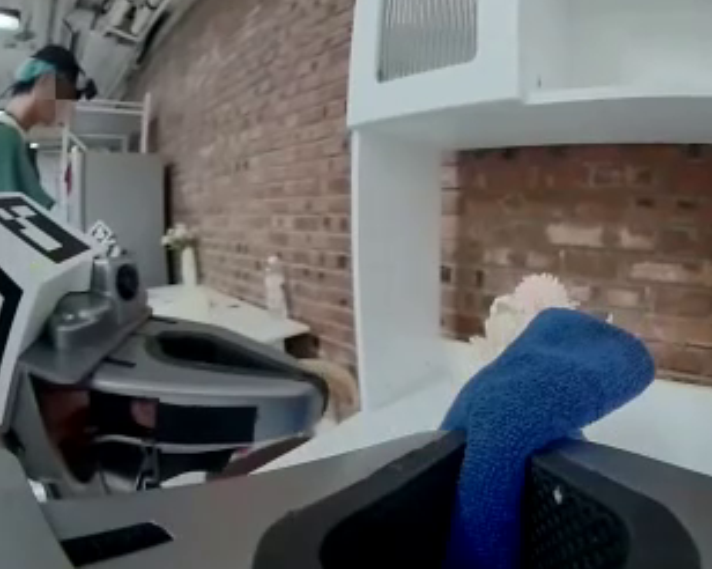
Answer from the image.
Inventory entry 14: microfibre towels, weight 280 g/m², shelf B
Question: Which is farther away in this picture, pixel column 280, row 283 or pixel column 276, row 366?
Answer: pixel column 280, row 283

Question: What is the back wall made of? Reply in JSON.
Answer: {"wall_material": "brick"}

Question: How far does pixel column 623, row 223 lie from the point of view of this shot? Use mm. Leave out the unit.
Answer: 505

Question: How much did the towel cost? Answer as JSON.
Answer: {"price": null, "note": "can't tell from the photo"}

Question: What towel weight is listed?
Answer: 280 g/m²

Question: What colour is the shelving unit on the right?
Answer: The shelving unit is white.

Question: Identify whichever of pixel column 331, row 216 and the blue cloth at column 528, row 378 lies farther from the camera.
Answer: pixel column 331, row 216

